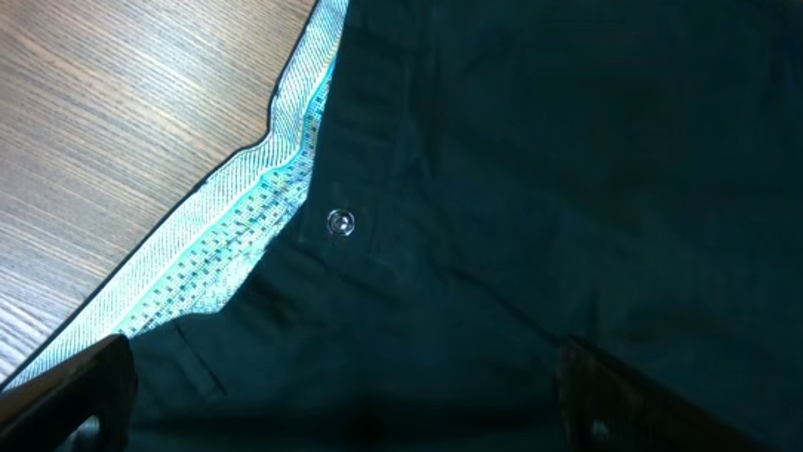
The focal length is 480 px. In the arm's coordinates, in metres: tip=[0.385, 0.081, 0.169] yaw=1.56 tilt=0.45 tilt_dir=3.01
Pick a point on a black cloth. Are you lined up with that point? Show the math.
Black cloth: at (571, 156)
Spot straight below the gripper: (329, 247)
Gap right in the picture ≈ 0.144 m
Gap up in the picture ≈ 0.053 m
Picture right, in the arm's axes = (cos(yaw), sin(yaw)) = (cos(1.56), sin(1.56)) = (0.011, 1.000)
Picture up, in the arm's axes = (-sin(yaw), cos(yaw)) = (-1.000, 0.011)
Move = gap right * picture right + gap up * picture up = 0.144 * (0.011, 1.000) + 0.053 * (-1.000, 0.011) = (-0.051, 0.145) m
New position = tip + move = (0.385, 0.081) + (-0.051, 0.145) = (0.334, 0.226) m
Length of the move = sqrt((-0.051)^2 + 0.145^2) = 0.154 m
Lined up (within 0.02 m)? 0.154 >= 0.02, so no
